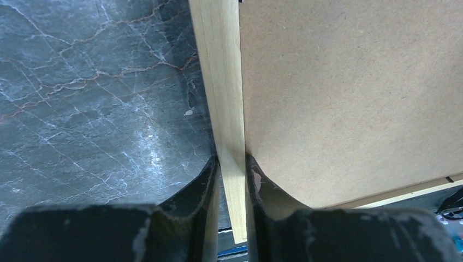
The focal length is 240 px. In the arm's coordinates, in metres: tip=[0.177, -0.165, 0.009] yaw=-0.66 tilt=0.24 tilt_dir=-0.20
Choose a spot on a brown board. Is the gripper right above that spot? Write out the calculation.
Brown board: pixel (352, 63)
Where the gripper would land: (232, 161)
Error right in the picture ≈ 0.059 m
Error up in the picture ≈ 0.062 m
Picture right, in the arm's axes = (cos(yaw), sin(yaw)) = (cos(-0.66), sin(-0.66)) = (0.790, -0.613)
Picture up, in the arm's axes = (-sin(yaw), cos(yaw)) = (0.613, 0.790)
Move = error right × picture right + error up × picture up = 0.059 × (0.790, -0.613) + 0.062 × (0.613, 0.790) = (0.085, 0.013) m
New position = tip + move = (0.177, -0.165) + (0.085, 0.013) = (0.262, -0.152) m
Distance to move = √(0.085² + 0.013²) = 0.086 m
Lined up (within 0.02 m)? 0.086 ≥ 0.02, so no
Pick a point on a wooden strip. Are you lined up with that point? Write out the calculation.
Wooden strip: pixel (214, 13)
Where the gripper would land: (232, 161)
Error right in the picture ≈ -0.006 m
Error up in the picture ≈ 0.089 m
Picture right, in the arm's axes = (cos(yaw), sin(yaw)) = (cos(-0.66), sin(-0.66)) = (0.790, -0.613)
Picture up, in the arm's axes = (-sin(yaw), cos(yaw)) = (0.613, 0.790)
Move = error right × picture right + error up × picture up = -0.006 × (0.790, -0.613) + 0.089 × (0.613, 0.790) = (0.050, 0.074) m
New position = tip + move = (0.177, -0.165) + (0.050, 0.074) = (0.227, -0.091) m
Distance to move = √(0.050² + 0.074²) = 0.089 m
Lined up (within 0.02 m)? 0.089 ≥ 0.02, so no
